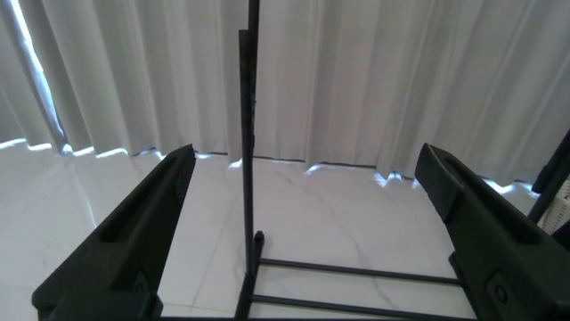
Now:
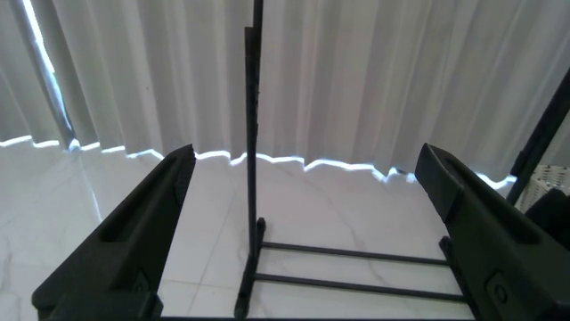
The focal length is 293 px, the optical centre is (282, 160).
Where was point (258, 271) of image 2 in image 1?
[256, 292]
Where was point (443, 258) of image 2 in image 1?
[454, 276]
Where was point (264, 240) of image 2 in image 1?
[263, 256]
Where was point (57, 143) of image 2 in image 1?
[50, 146]
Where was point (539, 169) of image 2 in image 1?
[565, 186]
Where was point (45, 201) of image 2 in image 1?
[33, 210]
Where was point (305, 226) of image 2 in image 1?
[307, 239]
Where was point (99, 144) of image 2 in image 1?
[93, 148]
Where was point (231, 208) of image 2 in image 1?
[228, 219]
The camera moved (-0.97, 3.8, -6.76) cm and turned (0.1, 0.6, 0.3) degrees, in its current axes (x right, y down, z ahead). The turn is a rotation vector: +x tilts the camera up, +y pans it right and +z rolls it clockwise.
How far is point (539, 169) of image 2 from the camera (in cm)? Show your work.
Same point in image 1: (565, 186)
Lens distortion: small
Without the rotation = (565, 186) rotated by (-0.1, -0.6, -0.3) degrees = (559, 185)
Disparity in x = 559 − 539 = 20 px
Pixels from centre = 559 − 282 = 277 px
Depth = (focal length × move right − pixels from centre × move ahead) / disparity = (293 × (-0.97) − 277 × (-6.76)) / 20 = (-284.21 − (-1872.52)) / 20 = 1588.31 / 20 = 79.4 cm
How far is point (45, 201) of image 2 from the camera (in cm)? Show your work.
Same point in image 1: (33, 210)
Lens distortion: small
Without the rotation = (33, 210) rotated by (-0.1, -0.6, -0.3) degrees = (28, 212)
Disparity in x = 28 − 45 = -17 px
Pixels from centre = 28 − 282 = -254 px
Depth = (focal length × move right − pixels from centre × move ahead) / disparity = (293 × (-0.97) − (-254) × (-6.76)) / (-17) = (-284.21 − 1717.04) / (-17) = -2001.25 / (-17) = 117.7 cm
